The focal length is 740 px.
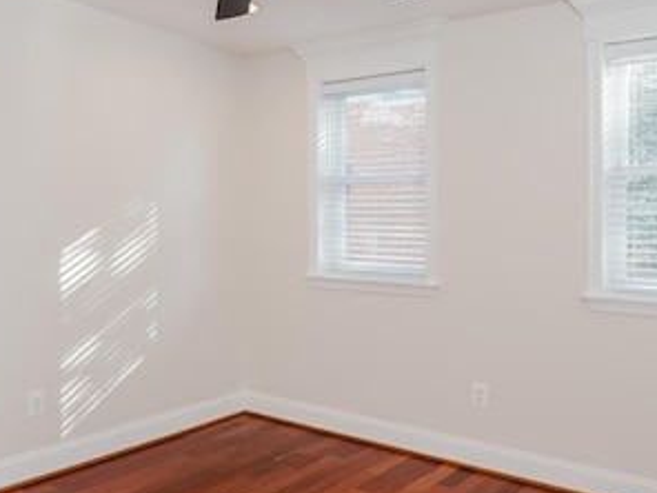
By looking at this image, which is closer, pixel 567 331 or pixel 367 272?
pixel 567 331

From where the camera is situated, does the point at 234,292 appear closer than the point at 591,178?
No

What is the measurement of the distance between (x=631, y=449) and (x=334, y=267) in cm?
196

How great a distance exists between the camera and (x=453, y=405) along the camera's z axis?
4085 millimetres

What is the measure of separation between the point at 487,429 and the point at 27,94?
2887mm

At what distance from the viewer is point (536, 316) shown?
378cm

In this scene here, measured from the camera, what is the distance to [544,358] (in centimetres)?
376

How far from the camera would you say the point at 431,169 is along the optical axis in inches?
162

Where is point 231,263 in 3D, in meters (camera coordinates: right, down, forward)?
(-0.64, 0.10, 4.93)

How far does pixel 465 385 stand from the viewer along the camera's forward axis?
4.04 meters

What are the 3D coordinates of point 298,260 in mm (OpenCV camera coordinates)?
(-191, 84, 4735)

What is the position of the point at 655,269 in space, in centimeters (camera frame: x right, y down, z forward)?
(153, 10, 349)

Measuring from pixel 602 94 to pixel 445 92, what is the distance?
860 mm

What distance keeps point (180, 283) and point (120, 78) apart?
4.16 feet

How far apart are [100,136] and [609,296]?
2.73m

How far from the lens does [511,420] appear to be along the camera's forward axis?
3.88m

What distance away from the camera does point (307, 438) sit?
14.7 ft

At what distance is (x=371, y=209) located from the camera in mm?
4485

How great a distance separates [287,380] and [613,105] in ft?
8.45

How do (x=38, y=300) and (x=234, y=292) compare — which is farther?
(x=234, y=292)

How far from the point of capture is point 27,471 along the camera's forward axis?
3.69 meters
